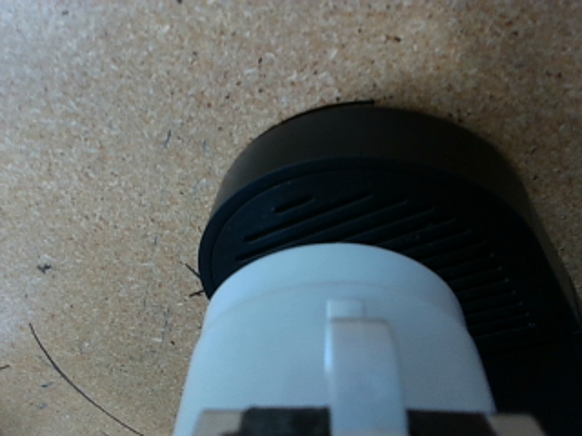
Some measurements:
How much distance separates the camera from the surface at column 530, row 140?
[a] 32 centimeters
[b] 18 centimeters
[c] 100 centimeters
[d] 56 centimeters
[b]
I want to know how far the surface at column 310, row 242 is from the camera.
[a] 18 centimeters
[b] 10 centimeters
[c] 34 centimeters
[a]
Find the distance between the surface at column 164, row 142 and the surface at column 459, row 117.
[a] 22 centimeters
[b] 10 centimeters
[b]
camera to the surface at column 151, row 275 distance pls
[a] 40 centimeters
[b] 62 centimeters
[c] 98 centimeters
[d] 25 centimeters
[d]
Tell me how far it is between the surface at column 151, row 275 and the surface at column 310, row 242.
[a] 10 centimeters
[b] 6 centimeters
[a]
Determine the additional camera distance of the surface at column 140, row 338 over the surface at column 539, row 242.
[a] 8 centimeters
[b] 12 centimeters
[b]
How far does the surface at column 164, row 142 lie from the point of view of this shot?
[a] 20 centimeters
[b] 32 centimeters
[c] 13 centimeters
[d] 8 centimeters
[a]
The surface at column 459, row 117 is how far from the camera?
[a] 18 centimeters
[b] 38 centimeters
[a]
